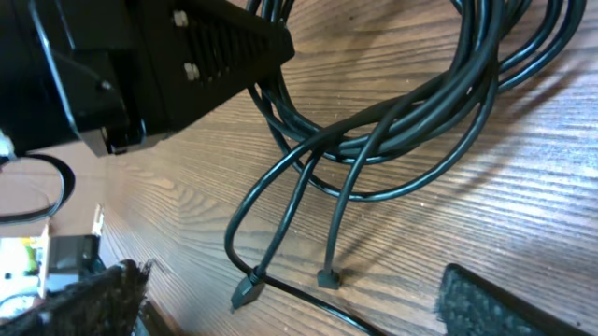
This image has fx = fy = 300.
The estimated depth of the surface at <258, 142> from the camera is 0.304 metres.
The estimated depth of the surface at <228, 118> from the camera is 0.349 metres.
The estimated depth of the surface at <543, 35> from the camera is 0.135 metres.
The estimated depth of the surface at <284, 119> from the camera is 0.154 metres.
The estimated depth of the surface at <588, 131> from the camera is 0.129 metres.
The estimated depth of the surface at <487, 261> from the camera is 0.152 metres.
